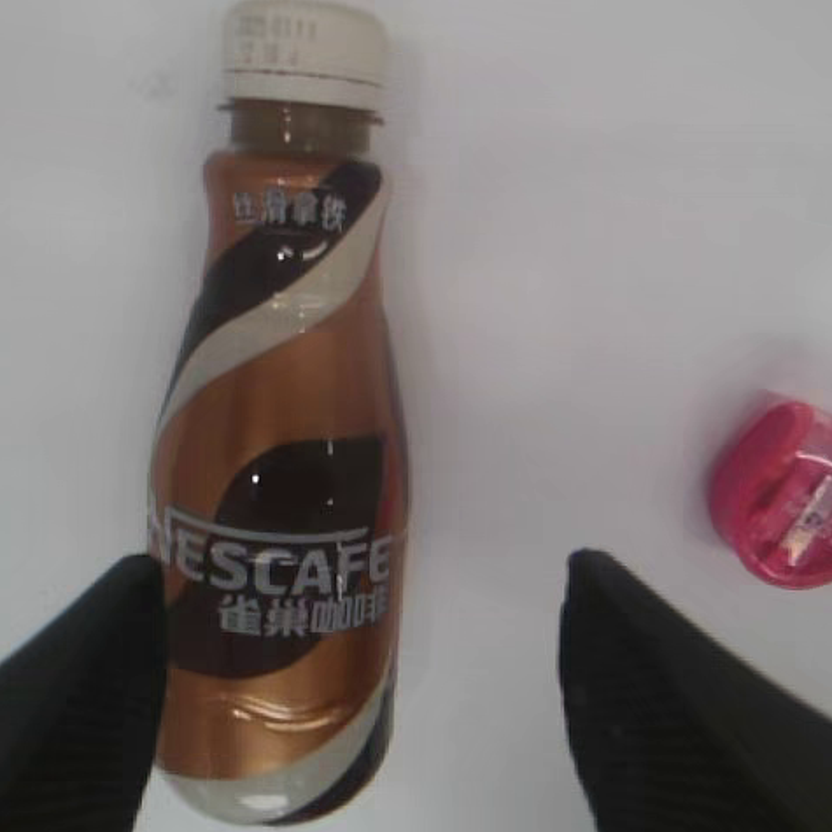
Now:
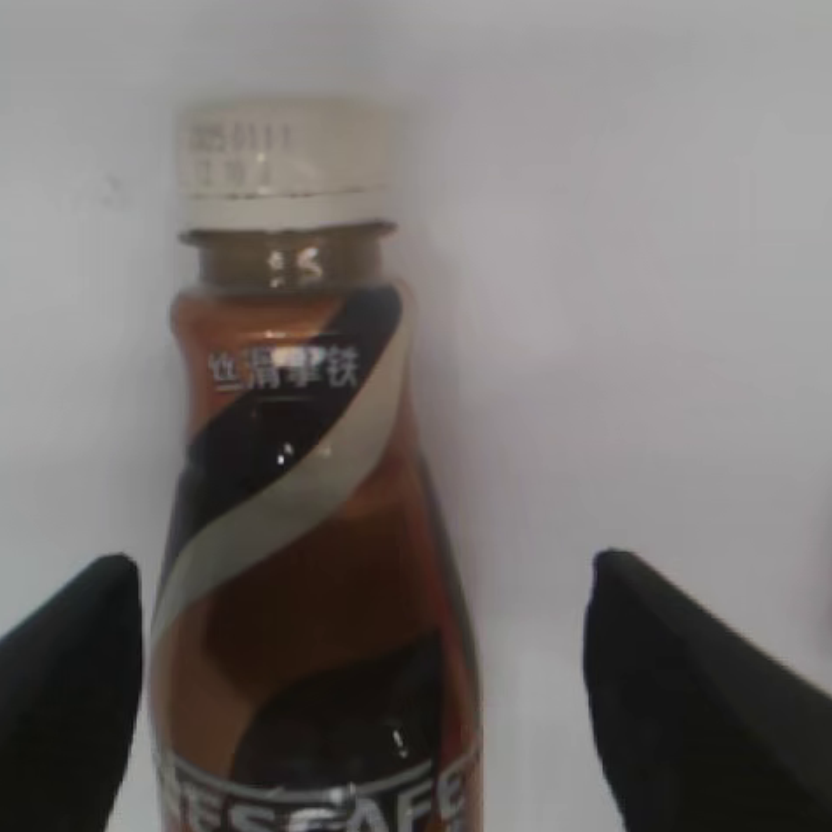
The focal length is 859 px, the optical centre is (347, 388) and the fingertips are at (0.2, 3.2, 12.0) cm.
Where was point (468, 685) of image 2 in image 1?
[401, 486]
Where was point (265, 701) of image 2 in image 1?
[247, 463]
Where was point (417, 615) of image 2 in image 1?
[371, 418]
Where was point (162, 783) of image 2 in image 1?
[155, 540]
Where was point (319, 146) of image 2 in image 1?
[336, 41]
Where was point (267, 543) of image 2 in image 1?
[260, 345]
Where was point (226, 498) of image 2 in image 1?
[233, 309]
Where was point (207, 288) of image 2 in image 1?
[236, 145]
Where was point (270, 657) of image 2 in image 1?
[254, 430]
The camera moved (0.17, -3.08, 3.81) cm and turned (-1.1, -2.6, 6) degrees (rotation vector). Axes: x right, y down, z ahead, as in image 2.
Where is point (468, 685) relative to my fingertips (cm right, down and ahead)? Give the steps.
In image 1: (401, 486)
Lens distortion: small
Without the rotation = (401, 486) rotated by (1.1, 2.6, -6) degrees = (449, 461)
Parallax in y = 461 - 685 = -224 px
Pixels from centre = 461 - 388 = 73 px
Depth = (focal length · move down - pixels from centre · move ahead) / parallax = (859 · (-3.08) - 73 · 3.81) / (-224) = (-2645.72 - 278.13) / (-224) = -2923.85 / (-224) = 13.1 cm
Right of the camera = (x - centre x) · depth / focal length = (468 - 347) · 13.1 / 859 = 1.8 cm
Down from the camera = (y - centre y) · depth / focal length = (685 - 388) · 13.1 / 859 = 4.5 cm
From the fingertips = (right, down, depth) - fingertips = (1.8, 4.5, 13.1) - (0.2, 3.2, 12.0) = (1.6, 1.3, 1.1) cm
Between the fingers? maybe
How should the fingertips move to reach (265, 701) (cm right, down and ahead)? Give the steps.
In image 1: (247, 463)
Lens distortion: small
Without the rotation = (247, 463) rotated by (1.1, 2.6, -6) degrees = (294, 454)
Parallax in y = 454 - 701 = -247 px
Pixels from centre = 454 - 388 = 66 px
Depth = (focal length · move down - pixels from centre · move ahead) / parallax = (859 · (-3.08) - 66 · 3.81) / (-247) = (-2645.72 - 251.46) / (-247) = -2897.18 / (-247) = 11.7 cm
Right of the camera = (x - centre x) · depth / focal length = (265 - 347) · 11.7 / 859 = -1.1 cm
Down from the camera = (y - centre y) · depth / focal length = (701 - 388) · 11.7 / 859 = 4.3 cm
From the fingertips = (right, down, depth) - fingertips = (-1.1, 4.3, 11.7) - (0.2, 3.2, 12.0) = (-1.3, 1.1, -0.3) cm
Between the fingers? yes
